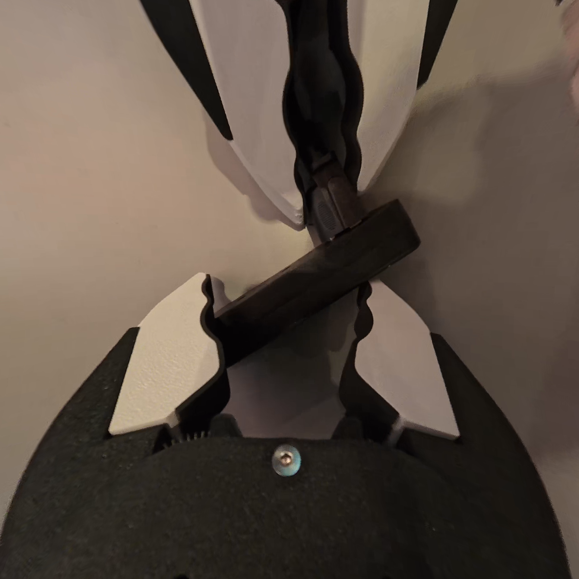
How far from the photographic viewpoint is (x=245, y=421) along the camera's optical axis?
160 millimetres

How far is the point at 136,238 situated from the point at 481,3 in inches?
9.09

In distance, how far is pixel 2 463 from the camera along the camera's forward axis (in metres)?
0.165

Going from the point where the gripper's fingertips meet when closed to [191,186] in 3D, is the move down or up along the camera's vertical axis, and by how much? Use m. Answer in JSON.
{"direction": "up", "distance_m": 0.053}

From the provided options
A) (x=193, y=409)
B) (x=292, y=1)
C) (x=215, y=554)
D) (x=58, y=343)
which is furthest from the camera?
(x=58, y=343)

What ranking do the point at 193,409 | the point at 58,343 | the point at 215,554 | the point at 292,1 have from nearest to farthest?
the point at 215,554 < the point at 193,409 < the point at 292,1 < the point at 58,343

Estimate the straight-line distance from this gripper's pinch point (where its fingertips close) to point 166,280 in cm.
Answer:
7.5

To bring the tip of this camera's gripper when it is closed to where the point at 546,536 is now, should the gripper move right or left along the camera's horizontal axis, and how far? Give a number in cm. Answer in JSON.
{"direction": "right", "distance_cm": 4.7}

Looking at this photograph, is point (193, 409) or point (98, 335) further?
point (98, 335)

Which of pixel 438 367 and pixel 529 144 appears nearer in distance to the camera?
pixel 438 367

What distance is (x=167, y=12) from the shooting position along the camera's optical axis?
2.71 inches

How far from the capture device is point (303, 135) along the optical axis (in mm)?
131

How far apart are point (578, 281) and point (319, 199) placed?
0.550ft

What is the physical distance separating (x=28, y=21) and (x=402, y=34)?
0.653 ft

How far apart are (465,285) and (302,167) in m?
0.120

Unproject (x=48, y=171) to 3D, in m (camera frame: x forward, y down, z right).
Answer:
(0.143, -0.069, -0.142)

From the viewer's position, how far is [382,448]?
0.051 meters

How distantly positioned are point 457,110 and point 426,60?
7.2 cm

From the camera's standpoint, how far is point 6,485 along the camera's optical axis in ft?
0.547

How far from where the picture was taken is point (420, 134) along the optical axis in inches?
5.45

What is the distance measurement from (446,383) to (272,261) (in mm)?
106

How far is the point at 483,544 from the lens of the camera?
0.040 meters

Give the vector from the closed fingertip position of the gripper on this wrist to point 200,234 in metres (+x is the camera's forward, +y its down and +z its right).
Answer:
(0.003, -0.025, -0.053)

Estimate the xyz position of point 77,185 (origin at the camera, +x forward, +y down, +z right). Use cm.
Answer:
(14.4, -6.1, -12.6)

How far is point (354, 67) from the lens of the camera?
8.6 centimetres

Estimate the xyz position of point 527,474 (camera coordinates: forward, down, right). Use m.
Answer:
(0.051, 0.039, 0.050)

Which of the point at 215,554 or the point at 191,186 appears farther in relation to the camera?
the point at 191,186
